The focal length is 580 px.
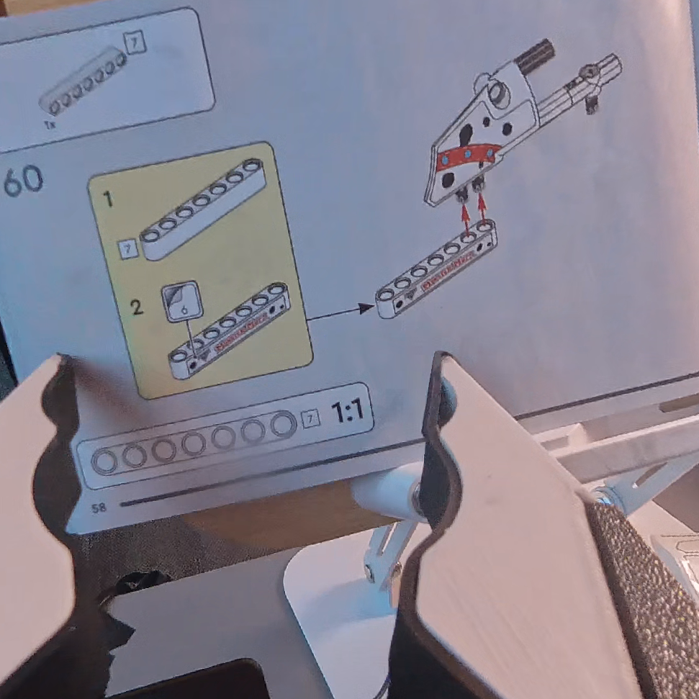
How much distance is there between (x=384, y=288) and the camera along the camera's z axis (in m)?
0.158

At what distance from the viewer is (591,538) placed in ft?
0.288

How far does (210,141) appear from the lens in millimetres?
146

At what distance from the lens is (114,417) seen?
141mm

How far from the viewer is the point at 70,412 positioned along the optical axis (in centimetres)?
11.2

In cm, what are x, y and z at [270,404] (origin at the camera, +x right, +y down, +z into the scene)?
(-2.2, 1.5, 15.1)

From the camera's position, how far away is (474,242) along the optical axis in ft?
0.539

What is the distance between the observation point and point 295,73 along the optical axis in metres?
0.150

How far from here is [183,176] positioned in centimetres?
14.5

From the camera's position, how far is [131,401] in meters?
0.142
